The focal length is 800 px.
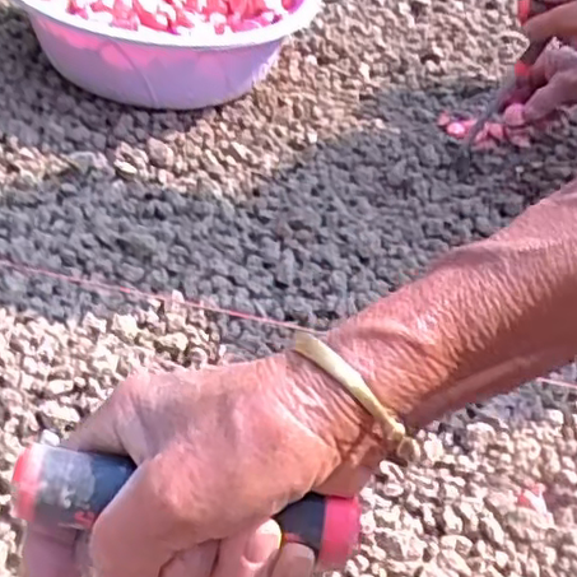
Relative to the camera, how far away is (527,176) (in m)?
0.948

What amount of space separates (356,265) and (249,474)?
20.94 inches

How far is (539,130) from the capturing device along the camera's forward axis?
3.302ft

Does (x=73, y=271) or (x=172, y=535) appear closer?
(x=172, y=535)

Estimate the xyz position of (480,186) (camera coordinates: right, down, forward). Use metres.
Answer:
(0.216, -0.115, 0.903)

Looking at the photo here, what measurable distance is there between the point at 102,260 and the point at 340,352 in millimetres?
515

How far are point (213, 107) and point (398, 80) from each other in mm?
289

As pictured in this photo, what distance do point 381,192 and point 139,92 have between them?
0.300 metres

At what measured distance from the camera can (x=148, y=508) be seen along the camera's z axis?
246mm

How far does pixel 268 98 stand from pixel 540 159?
34.7 cm

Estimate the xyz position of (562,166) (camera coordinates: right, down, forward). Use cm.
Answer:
(33.3, -14.9, 97.6)

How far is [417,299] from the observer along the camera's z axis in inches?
10.02

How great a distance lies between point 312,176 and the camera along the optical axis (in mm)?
882

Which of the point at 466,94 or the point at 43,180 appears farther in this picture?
the point at 466,94

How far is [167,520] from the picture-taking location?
24.6cm

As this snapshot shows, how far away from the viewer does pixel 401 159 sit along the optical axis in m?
0.904

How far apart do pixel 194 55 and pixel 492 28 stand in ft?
2.076

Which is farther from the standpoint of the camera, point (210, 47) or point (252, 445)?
point (210, 47)

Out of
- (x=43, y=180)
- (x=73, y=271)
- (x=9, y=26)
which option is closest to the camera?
(x=73, y=271)

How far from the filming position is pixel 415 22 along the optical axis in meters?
1.279

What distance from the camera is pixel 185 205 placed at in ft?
2.645

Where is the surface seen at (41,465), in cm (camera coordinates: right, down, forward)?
(-8.2, 5.9, 27.0)

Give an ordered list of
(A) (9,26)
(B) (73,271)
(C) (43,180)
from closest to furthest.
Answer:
(B) (73,271) < (C) (43,180) < (A) (9,26)
